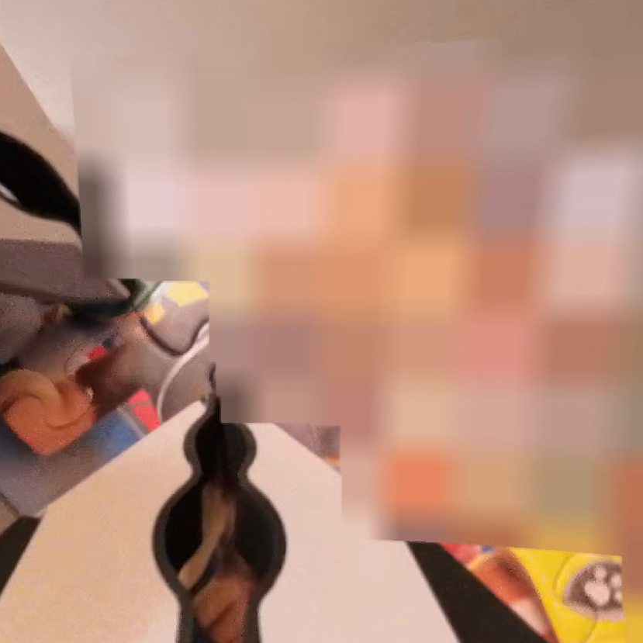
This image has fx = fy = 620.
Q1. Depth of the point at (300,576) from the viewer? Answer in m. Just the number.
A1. 0.080

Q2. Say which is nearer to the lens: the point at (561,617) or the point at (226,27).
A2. point at (561,617)

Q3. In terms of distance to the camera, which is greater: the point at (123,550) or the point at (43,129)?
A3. point at (43,129)

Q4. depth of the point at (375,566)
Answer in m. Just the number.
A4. 0.083

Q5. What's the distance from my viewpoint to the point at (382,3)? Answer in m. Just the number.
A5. 0.217

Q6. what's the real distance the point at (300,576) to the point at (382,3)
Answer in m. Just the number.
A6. 0.185

